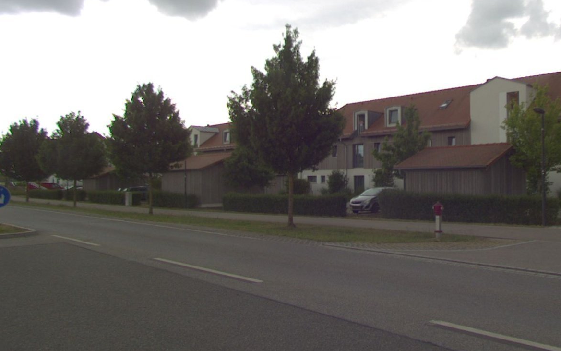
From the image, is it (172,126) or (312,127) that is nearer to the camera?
(312,127)

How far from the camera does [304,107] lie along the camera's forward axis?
16.6 metres

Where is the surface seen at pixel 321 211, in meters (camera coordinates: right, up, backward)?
(2.22, -1.88, -25.52)

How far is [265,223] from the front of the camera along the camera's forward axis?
21.8 metres

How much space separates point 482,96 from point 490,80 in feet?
4.36

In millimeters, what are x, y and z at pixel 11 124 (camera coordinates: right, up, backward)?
(-23303, 4342, -45478)

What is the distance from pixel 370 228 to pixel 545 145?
28.0 feet

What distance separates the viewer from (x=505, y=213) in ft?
57.7

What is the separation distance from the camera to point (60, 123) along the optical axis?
36.1 m

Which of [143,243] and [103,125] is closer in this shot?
[143,243]

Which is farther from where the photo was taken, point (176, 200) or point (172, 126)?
point (176, 200)

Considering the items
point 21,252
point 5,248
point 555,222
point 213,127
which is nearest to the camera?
point 21,252

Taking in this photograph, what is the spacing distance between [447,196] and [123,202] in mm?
32528

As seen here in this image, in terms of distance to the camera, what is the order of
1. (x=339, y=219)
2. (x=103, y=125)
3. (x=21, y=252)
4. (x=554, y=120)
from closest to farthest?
(x=21, y=252) → (x=554, y=120) → (x=339, y=219) → (x=103, y=125)

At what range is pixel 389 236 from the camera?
15587mm

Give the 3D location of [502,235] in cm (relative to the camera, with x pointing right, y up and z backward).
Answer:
(690, -183, -1420)

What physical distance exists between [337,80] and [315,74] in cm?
131

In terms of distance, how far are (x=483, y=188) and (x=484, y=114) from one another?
53.8 feet

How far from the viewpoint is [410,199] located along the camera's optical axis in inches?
821

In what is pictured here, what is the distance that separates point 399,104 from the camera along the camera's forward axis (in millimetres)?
45372

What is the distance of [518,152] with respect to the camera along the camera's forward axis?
70.9 ft

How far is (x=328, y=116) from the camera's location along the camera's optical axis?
18.3 metres

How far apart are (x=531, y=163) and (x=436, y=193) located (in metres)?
5.06
